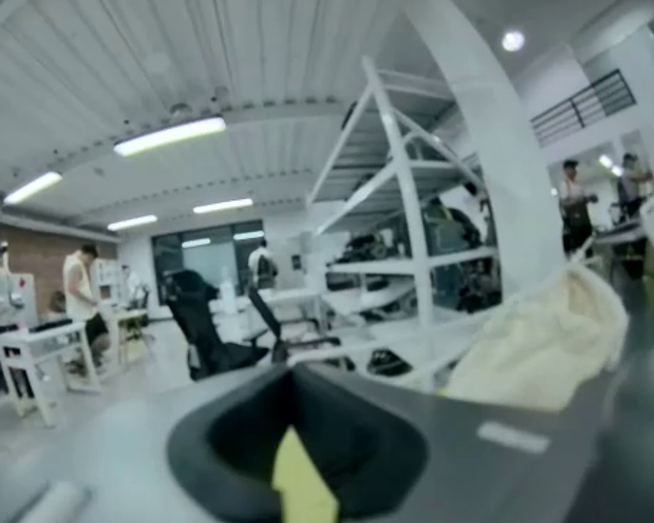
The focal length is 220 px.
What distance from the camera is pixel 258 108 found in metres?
1.998

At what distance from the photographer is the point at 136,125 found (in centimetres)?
156.5

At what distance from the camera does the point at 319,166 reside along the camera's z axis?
13.150ft

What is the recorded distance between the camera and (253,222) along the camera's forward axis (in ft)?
15.727

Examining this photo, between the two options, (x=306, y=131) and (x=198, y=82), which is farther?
(x=306, y=131)

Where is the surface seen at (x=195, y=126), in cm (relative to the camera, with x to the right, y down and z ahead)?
(-118.4, -129.0, 157.7)

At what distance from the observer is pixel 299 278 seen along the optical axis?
5.351 m

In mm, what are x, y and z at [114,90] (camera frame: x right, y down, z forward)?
(-1828, -1582, 1029)

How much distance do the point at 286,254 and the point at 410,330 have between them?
4369 mm

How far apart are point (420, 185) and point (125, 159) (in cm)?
355.7

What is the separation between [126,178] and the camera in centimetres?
245.2

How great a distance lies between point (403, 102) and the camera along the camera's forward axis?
1.011m

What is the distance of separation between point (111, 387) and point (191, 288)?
6.112 ft

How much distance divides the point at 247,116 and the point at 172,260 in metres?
3.705

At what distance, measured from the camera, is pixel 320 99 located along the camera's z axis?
2.121m

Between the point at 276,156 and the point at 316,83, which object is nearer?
the point at 316,83

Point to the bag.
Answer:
(550, 336)
